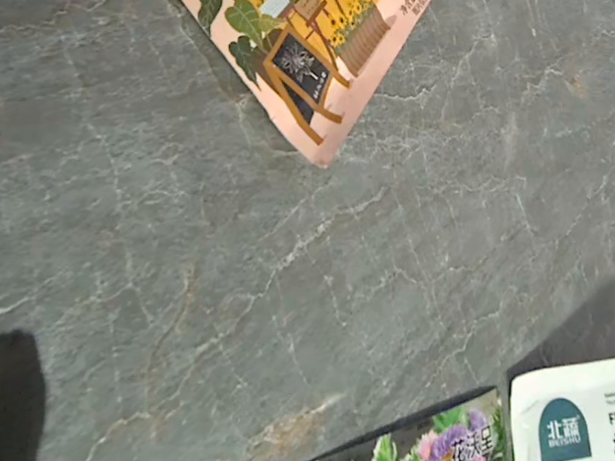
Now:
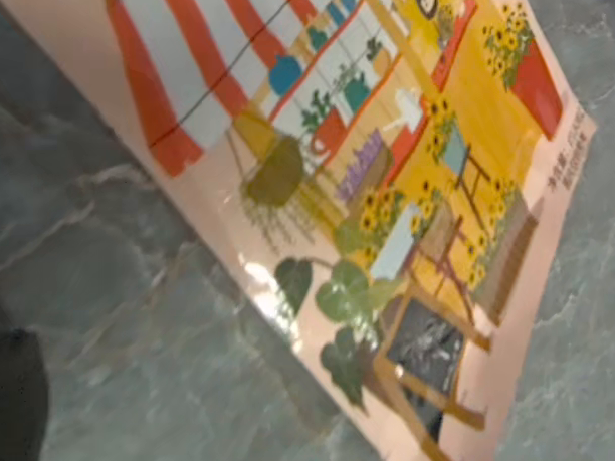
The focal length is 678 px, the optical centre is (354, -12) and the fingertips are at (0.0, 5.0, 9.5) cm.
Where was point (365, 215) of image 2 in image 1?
out of view
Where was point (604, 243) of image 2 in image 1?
[454, 65]
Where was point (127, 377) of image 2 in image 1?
[118, 27]
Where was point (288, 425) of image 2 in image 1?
[212, 86]
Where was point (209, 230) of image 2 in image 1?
out of view
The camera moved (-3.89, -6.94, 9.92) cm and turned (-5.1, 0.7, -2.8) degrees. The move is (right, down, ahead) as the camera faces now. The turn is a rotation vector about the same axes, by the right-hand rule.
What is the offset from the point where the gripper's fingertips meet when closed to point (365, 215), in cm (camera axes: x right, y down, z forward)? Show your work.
Match in image 1: out of view, so can't triangulate
Depth: about 14.4 cm
Right of the camera: about 0.2 cm
Down from the camera: about 4.5 cm
Offset = (right, down, depth) - fingertips = (0.2, 4.5, 14.4) - (0.0, 5.0, 9.5) = (0.2, -0.5, 4.9) cm
Between the fingers? no
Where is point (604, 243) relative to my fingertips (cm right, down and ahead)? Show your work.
Match in image 1: (454, 65)
Lens distortion: small
With the camera's turn undone = (454, 65) rotated by (5.1, -0.7, 2.8) degrees = (443, 9)
Shift in y = 9 - 243 = -234 px
Pixels from centre = 9 - (-12) = 21 px
Depth = (focal length * move down - pixels from centre * move ahead) / shift = (678 * (-6.94) - 21 * 9.92) / (-234) = (-4705.32 - 208.32) / (-234) = -4913.64 / (-234) = 21.0 cm
Right of the camera: about 7.7 cm
Down from the camera: about 7.4 cm
Offset = (right, down, depth) - fingertips = (7.7, 7.4, 21.0) - (0.0, 5.0, 9.5) = (7.7, 2.4, 11.5) cm
Between the fingers? no
